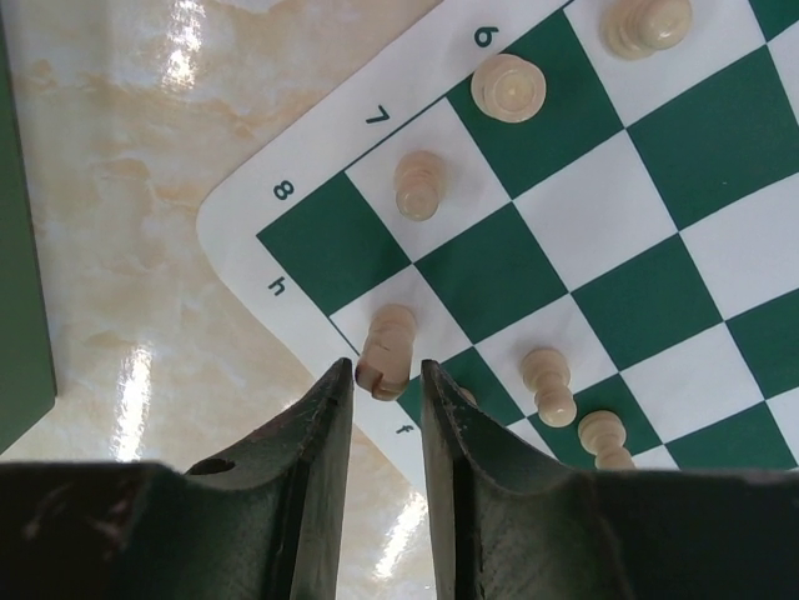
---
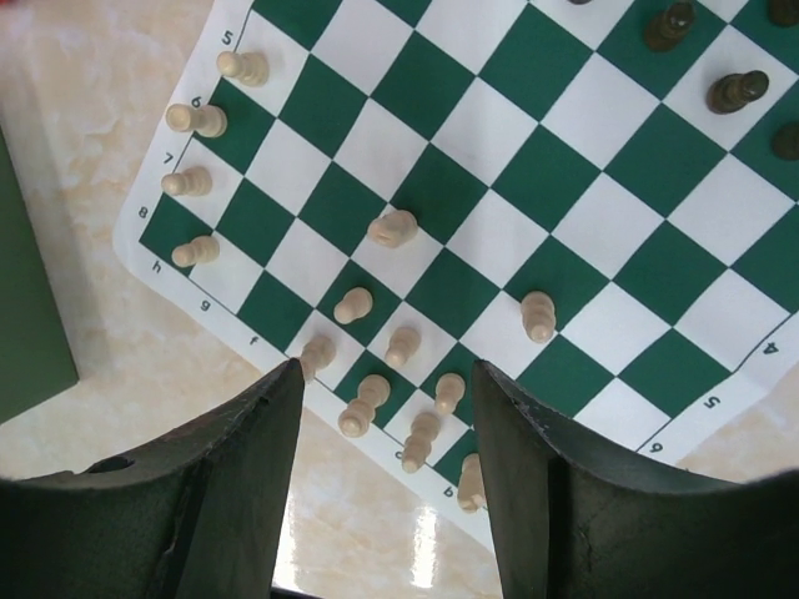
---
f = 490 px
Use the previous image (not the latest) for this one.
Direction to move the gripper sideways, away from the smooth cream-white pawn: left.
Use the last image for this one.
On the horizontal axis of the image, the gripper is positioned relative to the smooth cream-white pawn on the right.
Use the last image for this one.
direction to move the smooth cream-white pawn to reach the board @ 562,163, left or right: right
